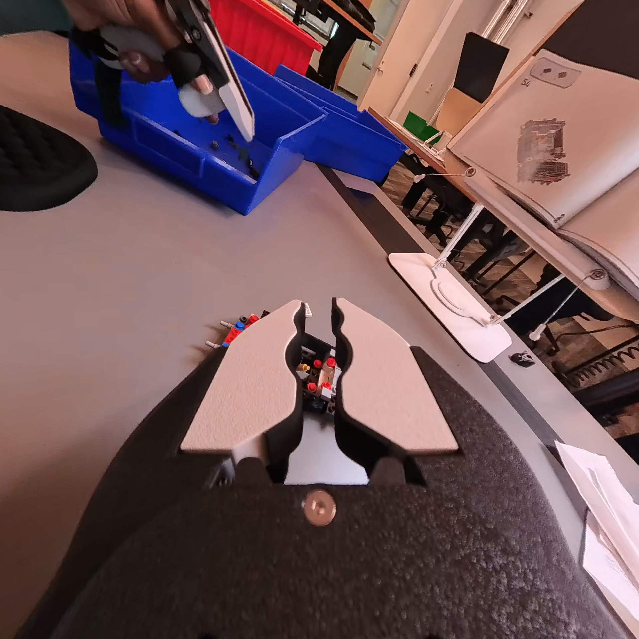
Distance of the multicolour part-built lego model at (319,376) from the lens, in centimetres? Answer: about 22.1 cm
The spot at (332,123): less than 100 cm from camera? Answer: yes
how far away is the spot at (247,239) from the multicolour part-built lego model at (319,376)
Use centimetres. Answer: about 19.2 cm
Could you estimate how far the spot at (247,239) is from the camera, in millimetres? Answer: about 317 mm
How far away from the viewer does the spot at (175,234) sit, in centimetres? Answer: about 26.9 cm
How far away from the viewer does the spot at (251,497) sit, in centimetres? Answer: about 5.1 cm
